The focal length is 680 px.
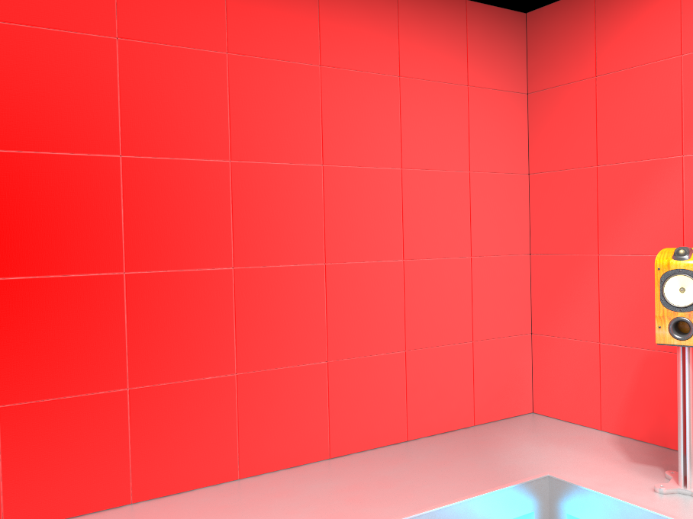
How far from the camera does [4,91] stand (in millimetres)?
2628

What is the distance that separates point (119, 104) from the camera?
287 cm

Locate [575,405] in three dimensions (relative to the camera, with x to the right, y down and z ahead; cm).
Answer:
(135, 86, 400)

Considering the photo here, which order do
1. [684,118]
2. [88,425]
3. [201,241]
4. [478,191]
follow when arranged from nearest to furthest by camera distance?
[88,425], [201,241], [684,118], [478,191]

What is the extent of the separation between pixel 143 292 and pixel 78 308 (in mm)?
276

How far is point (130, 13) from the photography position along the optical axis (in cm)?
289

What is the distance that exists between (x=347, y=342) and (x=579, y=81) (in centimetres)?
201

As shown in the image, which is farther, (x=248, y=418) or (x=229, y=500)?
(x=248, y=418)

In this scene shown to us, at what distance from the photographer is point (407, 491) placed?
3.00m

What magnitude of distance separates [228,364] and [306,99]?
1.35 m

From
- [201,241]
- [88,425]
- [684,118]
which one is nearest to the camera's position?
[88,425]

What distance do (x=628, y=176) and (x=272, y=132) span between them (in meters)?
1.92

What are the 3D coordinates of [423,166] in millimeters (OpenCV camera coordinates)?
(427, -519, 3769)

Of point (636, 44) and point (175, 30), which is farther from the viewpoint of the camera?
point (636, 44)

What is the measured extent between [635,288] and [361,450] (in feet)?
5.57

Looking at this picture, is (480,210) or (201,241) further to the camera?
(480,210)

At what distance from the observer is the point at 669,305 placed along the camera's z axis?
113 inches

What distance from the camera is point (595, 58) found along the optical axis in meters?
3.79

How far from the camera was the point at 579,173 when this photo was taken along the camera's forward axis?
3.91 meters

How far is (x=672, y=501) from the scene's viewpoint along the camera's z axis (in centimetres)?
283

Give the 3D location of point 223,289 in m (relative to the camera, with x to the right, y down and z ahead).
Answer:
(-0.57, 0.14, 3.13)

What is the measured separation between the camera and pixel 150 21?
2.93 metres

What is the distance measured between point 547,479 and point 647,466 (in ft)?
1.66
